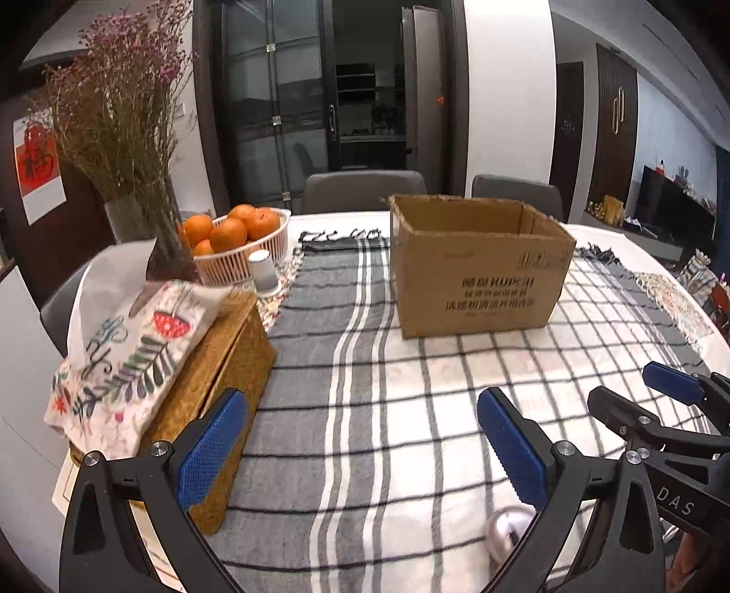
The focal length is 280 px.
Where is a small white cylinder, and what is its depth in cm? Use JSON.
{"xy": [259, 260], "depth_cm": 42.3}
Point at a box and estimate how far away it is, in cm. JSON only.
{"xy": [475, 266], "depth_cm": 29.6}
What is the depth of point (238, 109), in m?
1.25
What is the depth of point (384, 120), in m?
3.01
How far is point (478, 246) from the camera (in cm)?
28.0
